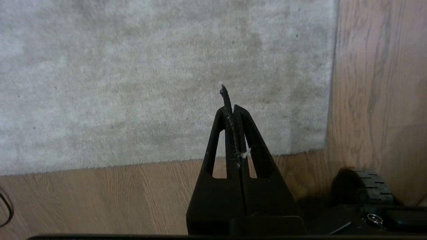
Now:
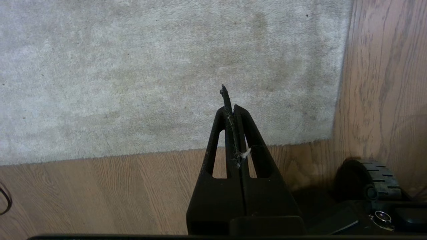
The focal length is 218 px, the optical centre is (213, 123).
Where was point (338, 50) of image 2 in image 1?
[327, 66]
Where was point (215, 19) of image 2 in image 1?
[215, 38]
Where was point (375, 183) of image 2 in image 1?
[367, 190]
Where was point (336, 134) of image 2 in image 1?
[329, 145]
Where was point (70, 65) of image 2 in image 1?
[82, 79]
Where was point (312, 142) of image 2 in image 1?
[307, 151]
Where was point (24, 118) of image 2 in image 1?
[34, 128]
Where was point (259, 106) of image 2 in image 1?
[256, 117]
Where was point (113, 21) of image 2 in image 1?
[123, 40]
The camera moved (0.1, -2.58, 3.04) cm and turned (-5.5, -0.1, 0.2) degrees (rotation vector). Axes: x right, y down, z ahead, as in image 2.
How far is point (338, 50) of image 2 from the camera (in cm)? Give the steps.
Same point in image 1: (327, 66)
Lens distortion: small
Corrected for the turn = (327, 66) rotated by (5.5, 0.1, -0.2) degrees = (331, 43)
Disparity in x = 331 - 338 = -7 px, too small to triangulate
Estimated depth ≈ 43.2 cm
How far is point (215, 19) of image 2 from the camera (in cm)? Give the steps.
Same point in image 1: (215, 38)
Lens distortion: small
Corrected for the turn = (215, 38) rotated by (5.5, 0.1, -0.2) degrees = (215, 13)
Disparity in y = 13 - 19 = -6 px, too small to triangulate
Estimated depth ≈ 41.9 cm
